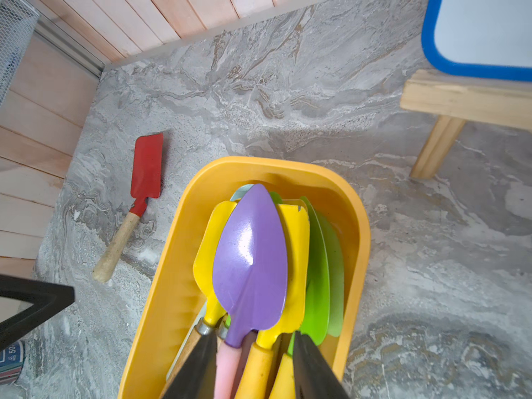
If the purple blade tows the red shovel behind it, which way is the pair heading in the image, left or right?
right

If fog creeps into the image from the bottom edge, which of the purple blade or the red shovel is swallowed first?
the purple blade

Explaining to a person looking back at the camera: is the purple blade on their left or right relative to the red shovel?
left

